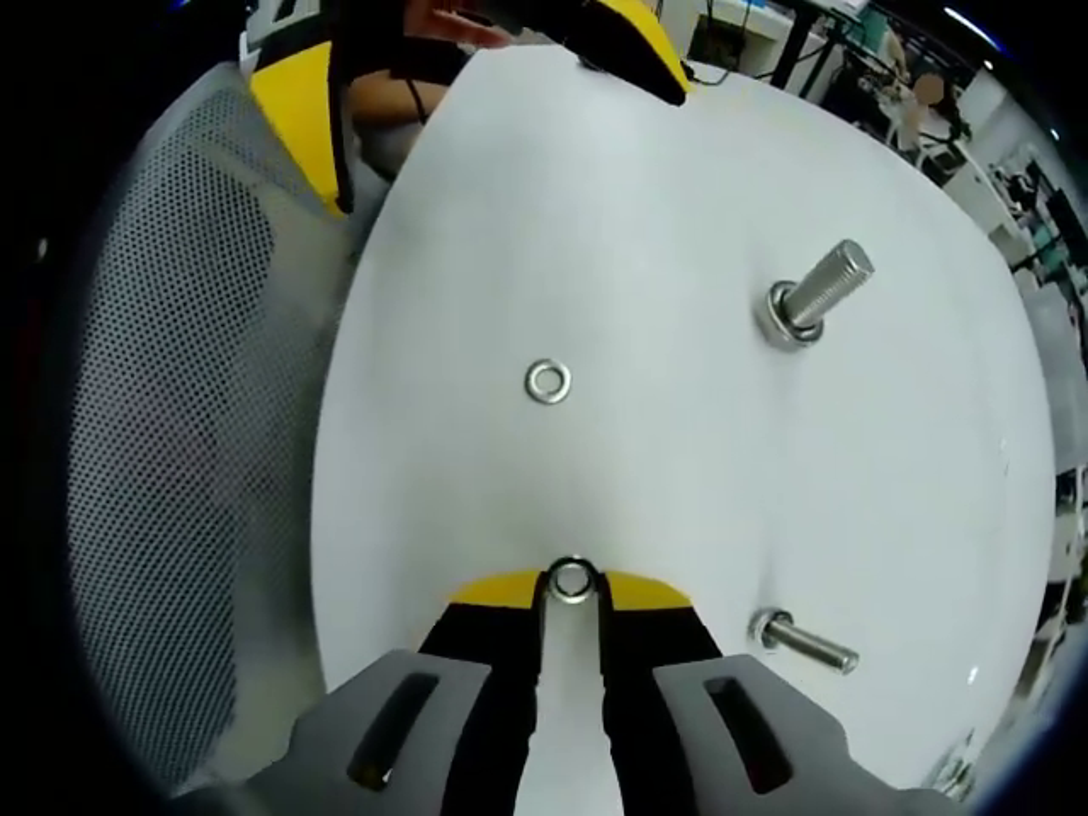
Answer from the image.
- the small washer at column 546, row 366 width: 18 mm
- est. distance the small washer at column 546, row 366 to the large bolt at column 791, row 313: 115 mm
